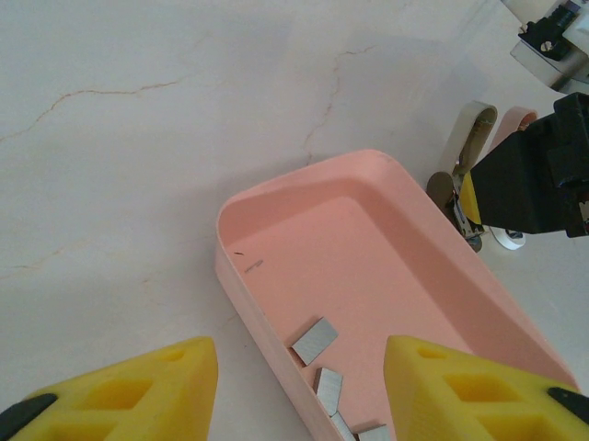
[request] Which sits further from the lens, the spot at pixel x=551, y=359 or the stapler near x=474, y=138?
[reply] the stapler near x=474, y=138
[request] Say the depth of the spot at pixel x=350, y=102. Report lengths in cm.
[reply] 31.7 centimetres
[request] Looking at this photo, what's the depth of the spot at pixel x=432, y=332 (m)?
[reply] 0.222 metres
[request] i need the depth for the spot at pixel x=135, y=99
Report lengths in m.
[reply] 0.233 metres
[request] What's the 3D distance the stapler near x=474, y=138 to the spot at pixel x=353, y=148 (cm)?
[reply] 8.8 centimetres
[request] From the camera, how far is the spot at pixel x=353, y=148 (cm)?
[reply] 28.7 centimetres
